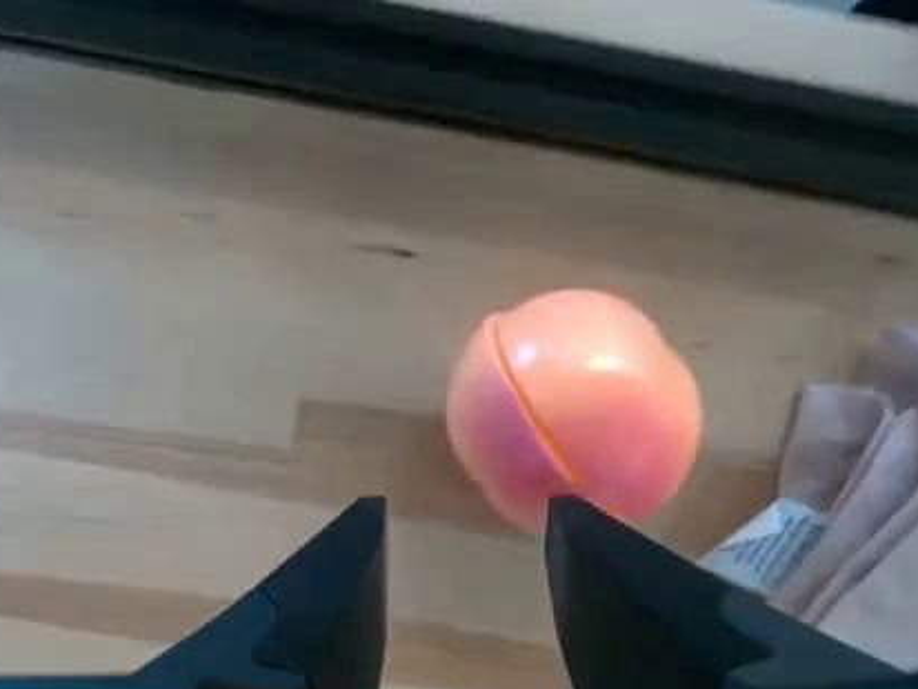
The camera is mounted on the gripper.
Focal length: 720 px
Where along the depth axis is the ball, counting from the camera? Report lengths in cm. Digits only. 14.0
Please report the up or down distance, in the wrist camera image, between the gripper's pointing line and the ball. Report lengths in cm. up: 0.5
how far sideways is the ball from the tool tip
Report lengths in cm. right: 2.3
